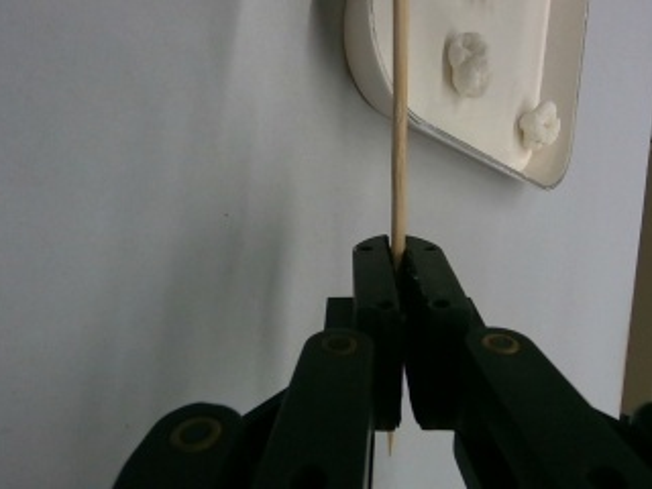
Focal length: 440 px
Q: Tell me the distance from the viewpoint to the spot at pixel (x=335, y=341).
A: 7.0 cm.
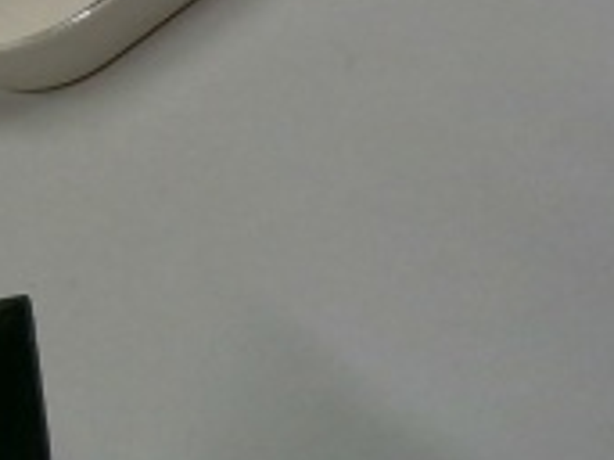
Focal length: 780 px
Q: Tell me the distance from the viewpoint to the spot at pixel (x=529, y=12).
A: 17.5 cm.
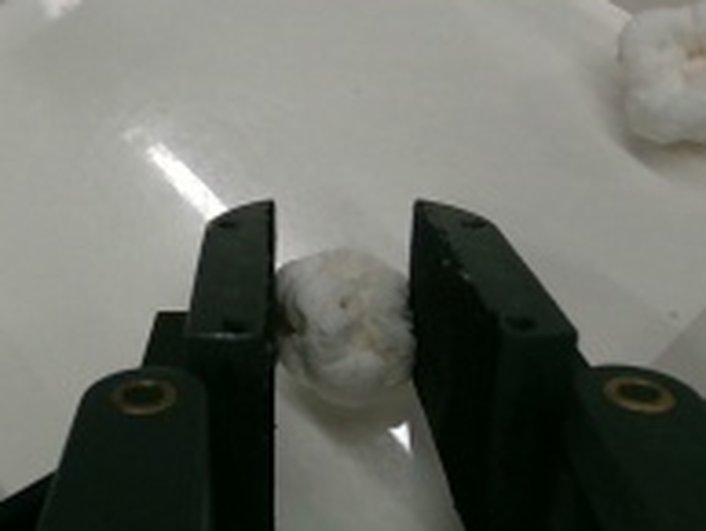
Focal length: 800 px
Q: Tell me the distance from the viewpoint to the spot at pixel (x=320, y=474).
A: 11.0 cm.
